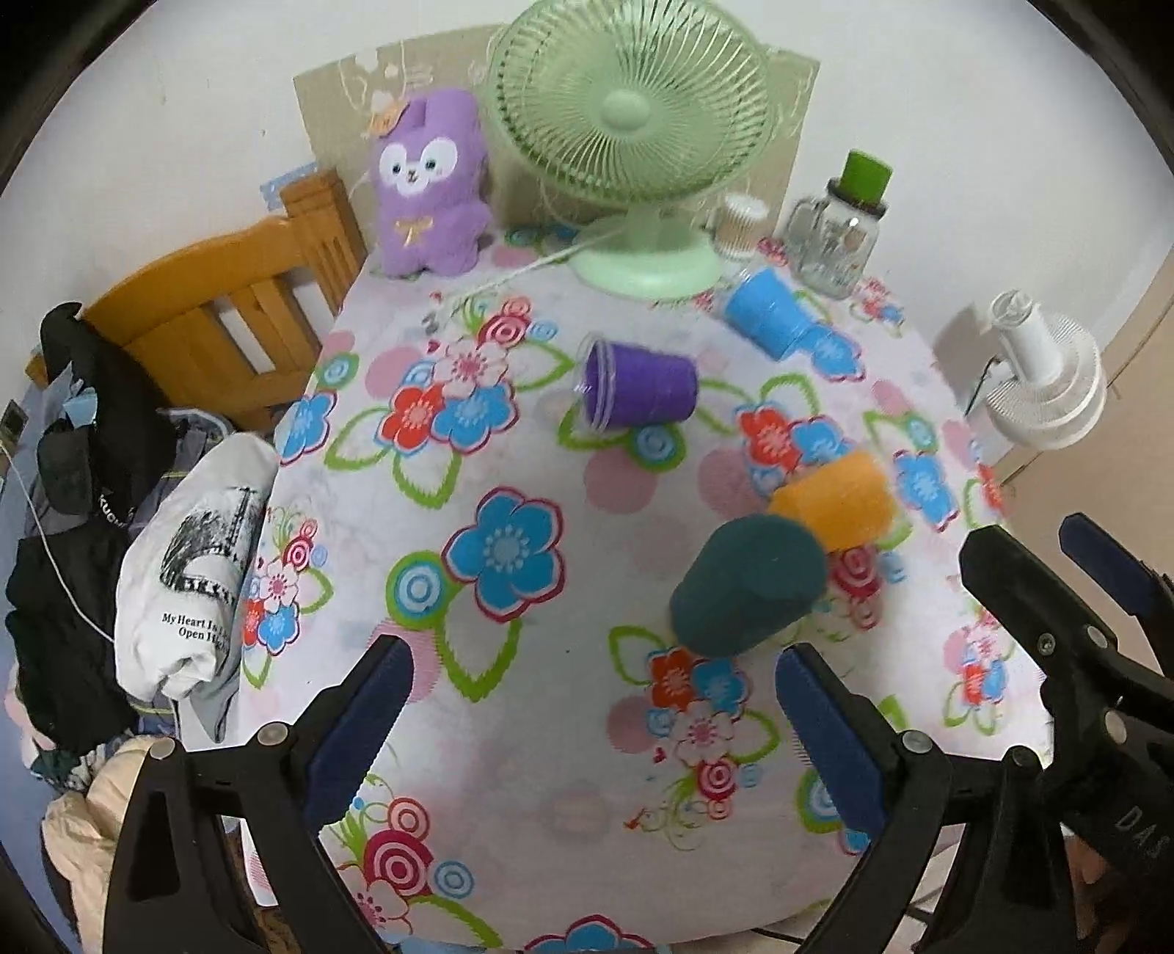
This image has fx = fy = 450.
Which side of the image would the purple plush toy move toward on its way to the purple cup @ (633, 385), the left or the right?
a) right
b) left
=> a
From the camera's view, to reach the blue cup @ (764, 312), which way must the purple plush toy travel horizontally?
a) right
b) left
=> a
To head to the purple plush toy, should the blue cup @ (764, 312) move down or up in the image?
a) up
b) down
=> a
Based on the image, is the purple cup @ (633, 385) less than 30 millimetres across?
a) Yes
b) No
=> b
